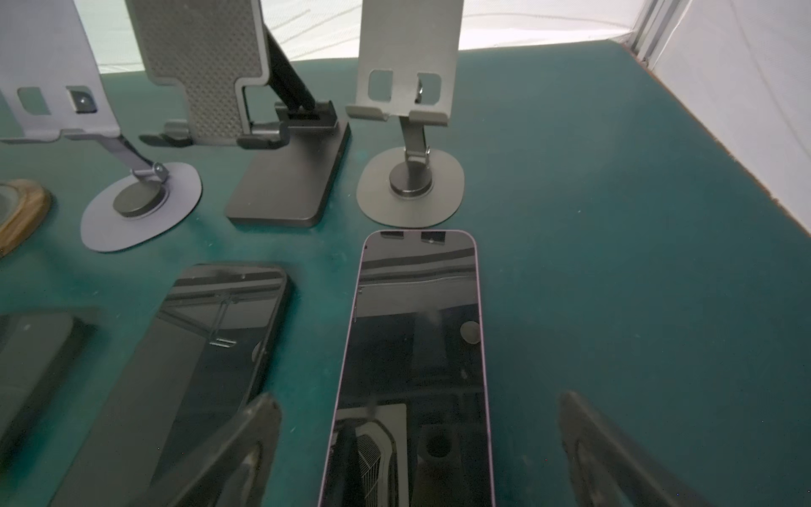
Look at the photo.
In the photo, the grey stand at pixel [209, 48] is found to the left of the gripper.
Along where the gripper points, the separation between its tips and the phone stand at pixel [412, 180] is 0.163 m.
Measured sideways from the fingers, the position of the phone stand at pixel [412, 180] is 0.003 m to the right.
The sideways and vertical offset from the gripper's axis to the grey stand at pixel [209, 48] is 0.103 m to the left and 0.110 m up.
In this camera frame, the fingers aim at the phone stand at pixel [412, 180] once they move up.
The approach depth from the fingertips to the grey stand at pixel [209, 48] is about 0.111 m.
